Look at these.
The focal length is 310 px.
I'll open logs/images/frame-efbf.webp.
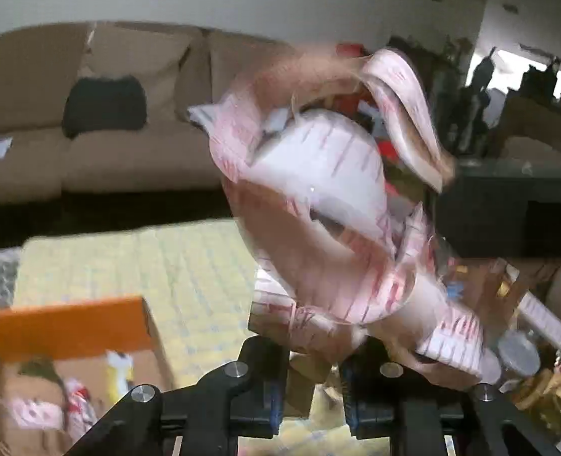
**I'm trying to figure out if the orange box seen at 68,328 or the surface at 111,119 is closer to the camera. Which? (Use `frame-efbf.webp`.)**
the orange box seen at 68,328

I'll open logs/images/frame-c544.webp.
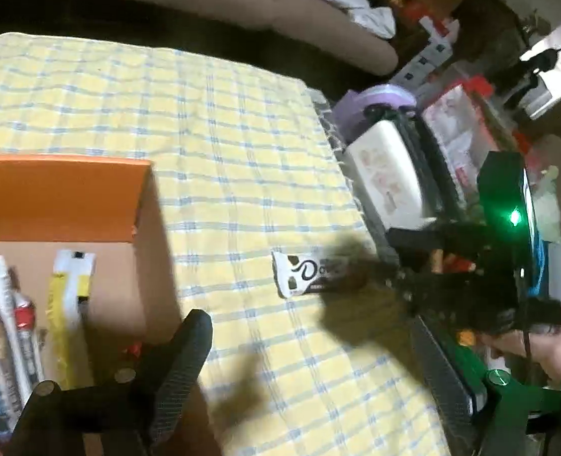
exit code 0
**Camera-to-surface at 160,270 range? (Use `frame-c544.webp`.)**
17.3 cm

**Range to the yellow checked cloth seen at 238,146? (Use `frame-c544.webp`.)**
36.0 cm

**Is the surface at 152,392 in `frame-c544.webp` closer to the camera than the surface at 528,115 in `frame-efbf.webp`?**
yes

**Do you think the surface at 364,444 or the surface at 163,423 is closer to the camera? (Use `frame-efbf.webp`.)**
the surface at 163,423

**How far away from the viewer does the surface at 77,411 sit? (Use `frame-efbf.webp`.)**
24.2 cm

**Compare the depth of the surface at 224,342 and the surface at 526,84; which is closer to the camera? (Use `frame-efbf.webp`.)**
the surface at 224,342

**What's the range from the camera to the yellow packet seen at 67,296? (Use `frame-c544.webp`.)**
17.7 cm

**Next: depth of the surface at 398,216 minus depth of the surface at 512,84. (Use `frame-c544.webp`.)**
-158.7 cm

